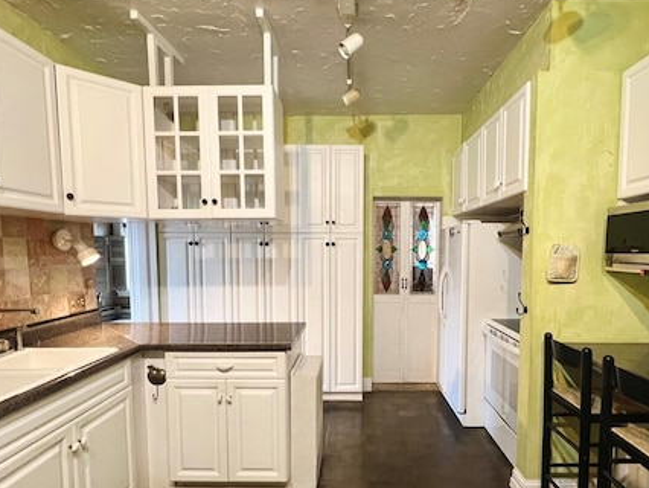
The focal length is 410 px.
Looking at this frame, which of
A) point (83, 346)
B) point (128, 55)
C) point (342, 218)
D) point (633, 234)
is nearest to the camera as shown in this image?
point (633, 234)

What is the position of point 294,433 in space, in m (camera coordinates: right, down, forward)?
(-0.17, 1.11, 2.30)

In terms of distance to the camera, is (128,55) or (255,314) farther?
(255,314)

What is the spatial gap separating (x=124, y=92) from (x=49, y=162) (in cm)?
59

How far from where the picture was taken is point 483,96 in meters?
3.21

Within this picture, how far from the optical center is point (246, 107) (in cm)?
257

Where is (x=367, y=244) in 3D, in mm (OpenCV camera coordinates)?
(441, 24, 3958)

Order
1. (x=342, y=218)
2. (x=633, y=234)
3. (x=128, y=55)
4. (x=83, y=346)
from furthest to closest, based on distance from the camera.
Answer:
(x=342, y=218)
(x=128, y=55)
(x=83, y=346)
(x=633, y=234)

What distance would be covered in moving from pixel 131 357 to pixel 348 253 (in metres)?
2.00

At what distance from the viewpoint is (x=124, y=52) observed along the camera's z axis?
2.86 metres

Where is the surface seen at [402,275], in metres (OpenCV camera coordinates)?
(0.84, 0.34, 4.20)

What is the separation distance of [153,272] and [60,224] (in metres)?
1.23

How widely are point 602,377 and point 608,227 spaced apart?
83 cm

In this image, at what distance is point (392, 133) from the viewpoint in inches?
157

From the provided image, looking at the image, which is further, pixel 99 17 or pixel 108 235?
pixel 108 235

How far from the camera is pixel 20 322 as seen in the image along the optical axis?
224 cm

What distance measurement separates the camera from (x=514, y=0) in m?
2.09

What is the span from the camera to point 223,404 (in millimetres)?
2235

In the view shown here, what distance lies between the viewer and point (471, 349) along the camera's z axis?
305 centimetres

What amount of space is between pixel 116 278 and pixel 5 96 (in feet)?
9.88

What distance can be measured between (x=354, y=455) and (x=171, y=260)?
2.30 m

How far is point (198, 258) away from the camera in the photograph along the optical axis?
375 centimetres

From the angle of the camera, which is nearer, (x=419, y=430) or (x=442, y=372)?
(x=419, y=430)
